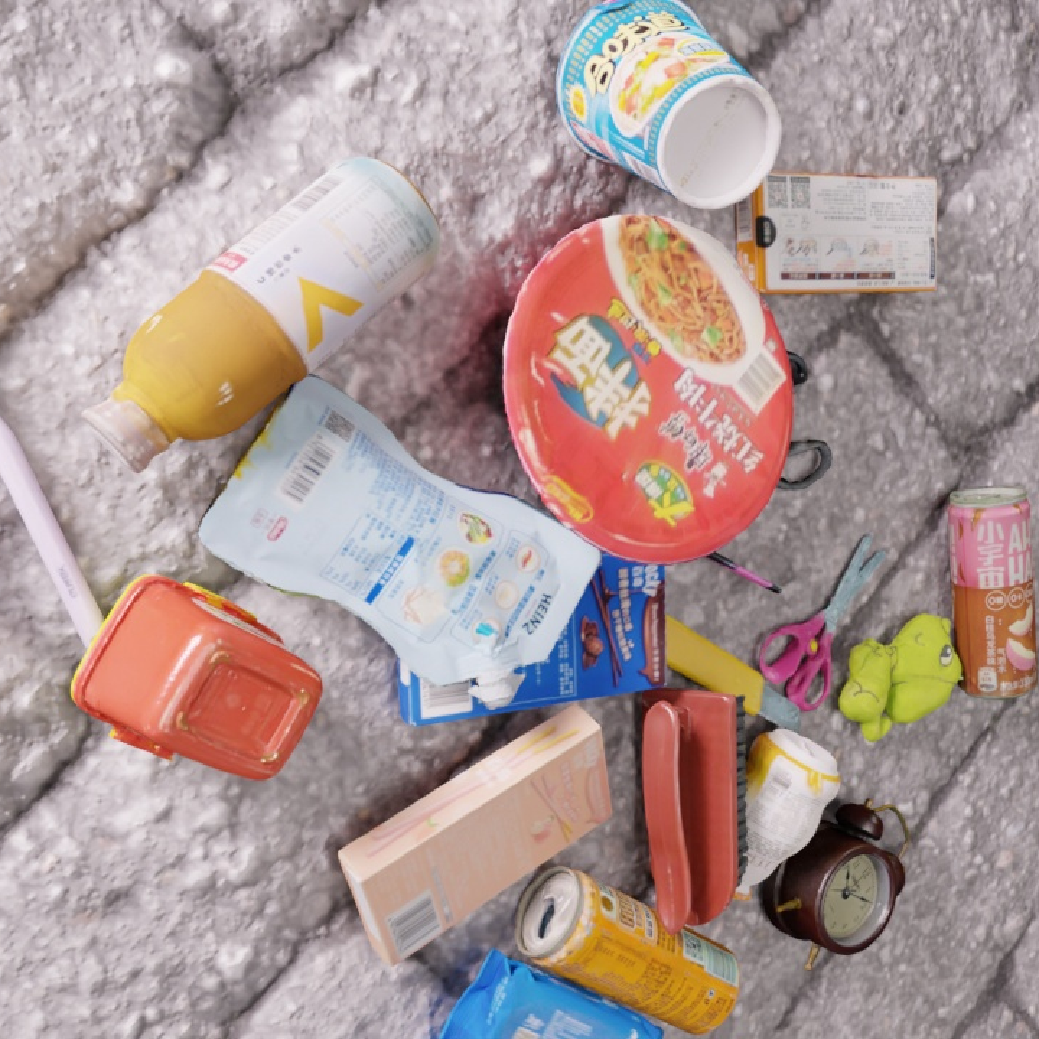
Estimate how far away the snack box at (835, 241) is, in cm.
85.6
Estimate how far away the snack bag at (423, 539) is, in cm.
68.7
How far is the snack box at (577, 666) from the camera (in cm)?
75.4
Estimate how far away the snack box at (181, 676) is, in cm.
62.9
